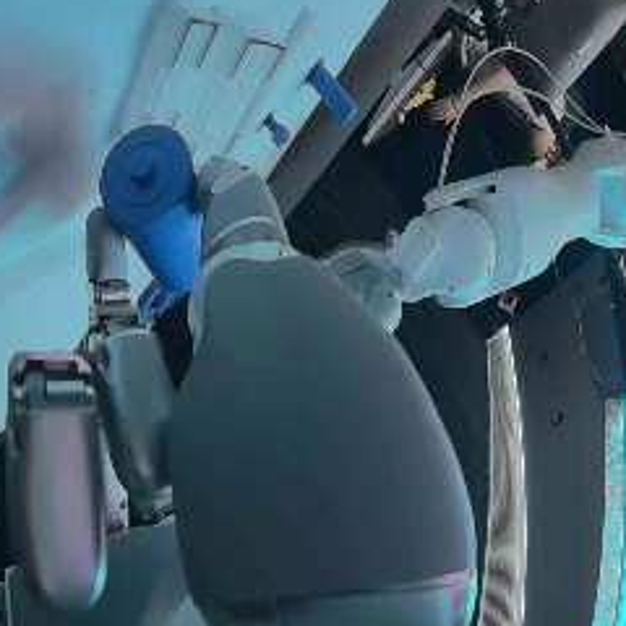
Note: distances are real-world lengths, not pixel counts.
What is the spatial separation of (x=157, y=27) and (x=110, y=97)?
29 millimetres

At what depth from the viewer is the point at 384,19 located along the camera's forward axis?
1.086 ft

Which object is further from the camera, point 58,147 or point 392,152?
point 392,152

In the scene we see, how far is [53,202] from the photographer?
0.12 m

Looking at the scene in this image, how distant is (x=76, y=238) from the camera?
0.495ft

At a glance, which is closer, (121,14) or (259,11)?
(121,14)

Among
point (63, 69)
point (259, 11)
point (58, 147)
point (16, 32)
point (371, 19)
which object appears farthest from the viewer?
point (371, 19)

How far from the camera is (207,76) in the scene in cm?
13.3

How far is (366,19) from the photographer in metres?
0.28

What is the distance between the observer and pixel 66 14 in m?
0.07

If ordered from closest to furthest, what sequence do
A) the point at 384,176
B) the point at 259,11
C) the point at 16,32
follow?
1. the point at 16,32
2. the point at 259,11
3. the point at 384,176

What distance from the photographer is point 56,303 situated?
17.4 cm

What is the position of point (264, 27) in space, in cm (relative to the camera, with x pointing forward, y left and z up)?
(16.3, 1.7, 12.0)

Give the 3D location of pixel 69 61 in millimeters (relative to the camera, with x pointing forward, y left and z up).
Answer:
(81, 71, 66)

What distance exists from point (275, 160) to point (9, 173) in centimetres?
30.8

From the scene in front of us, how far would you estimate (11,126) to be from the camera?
2.96 inches

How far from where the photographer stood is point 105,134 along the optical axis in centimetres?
12.0

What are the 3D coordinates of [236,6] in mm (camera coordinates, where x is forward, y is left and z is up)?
(134, 26, 110)

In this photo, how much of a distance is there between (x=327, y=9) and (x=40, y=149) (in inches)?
7.65

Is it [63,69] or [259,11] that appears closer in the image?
[63,69]

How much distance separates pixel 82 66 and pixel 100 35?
11 mm

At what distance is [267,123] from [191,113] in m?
0.11

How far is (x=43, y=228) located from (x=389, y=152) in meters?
2.26
